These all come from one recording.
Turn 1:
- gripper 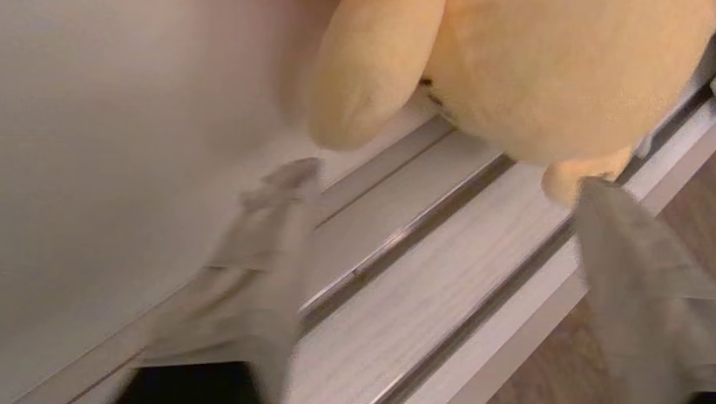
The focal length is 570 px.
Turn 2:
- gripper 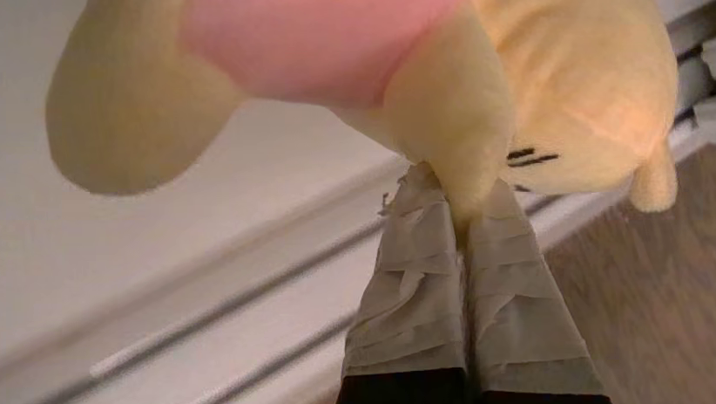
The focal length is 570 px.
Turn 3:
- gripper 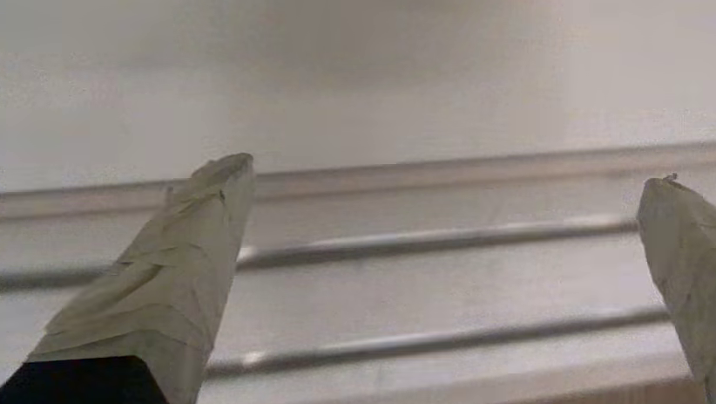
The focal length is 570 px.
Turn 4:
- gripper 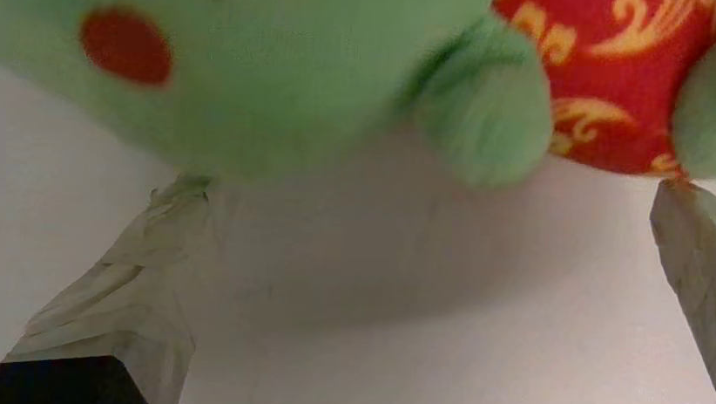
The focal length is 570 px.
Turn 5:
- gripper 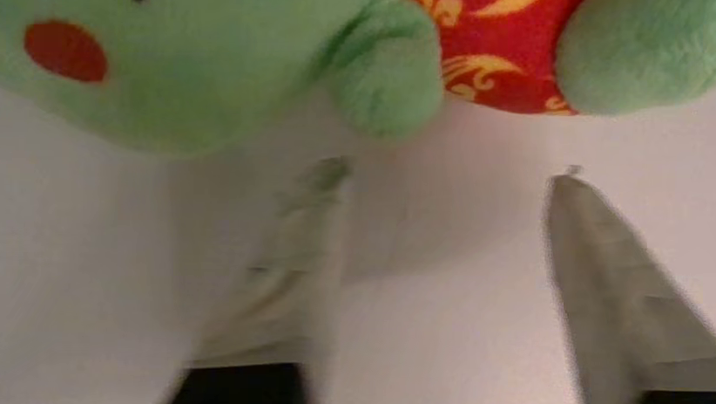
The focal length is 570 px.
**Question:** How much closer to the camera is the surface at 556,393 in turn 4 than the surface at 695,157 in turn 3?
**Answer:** 6.9 cm.

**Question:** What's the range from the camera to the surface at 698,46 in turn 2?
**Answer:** Around 39.5 cm.

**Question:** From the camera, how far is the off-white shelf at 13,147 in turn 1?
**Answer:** Around 14.6 cm.

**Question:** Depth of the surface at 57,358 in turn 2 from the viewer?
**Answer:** Around 25.0 cm.

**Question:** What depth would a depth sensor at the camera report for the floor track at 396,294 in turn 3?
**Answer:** Around 18.8 cm.

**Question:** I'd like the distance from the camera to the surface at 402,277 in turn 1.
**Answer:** Around 19.1 cm.

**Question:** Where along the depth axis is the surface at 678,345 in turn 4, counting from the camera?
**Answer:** Around 13.9 cm.

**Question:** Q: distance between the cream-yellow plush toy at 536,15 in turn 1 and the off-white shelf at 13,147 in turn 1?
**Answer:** Around 13.5 cm.

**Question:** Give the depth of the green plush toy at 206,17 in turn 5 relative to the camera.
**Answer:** Around 11.2 cm.

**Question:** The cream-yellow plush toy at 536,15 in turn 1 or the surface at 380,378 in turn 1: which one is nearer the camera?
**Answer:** The cream-yellow plush toy at 536,15 in turn 1.

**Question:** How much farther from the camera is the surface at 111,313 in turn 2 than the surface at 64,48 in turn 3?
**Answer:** 8.4 cm.

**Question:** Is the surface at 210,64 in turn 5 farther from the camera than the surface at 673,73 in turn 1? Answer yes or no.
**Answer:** No.

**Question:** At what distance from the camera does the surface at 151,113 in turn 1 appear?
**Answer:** Around 16.1 cm.

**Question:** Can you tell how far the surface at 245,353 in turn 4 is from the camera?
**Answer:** Around 12.9 cm.

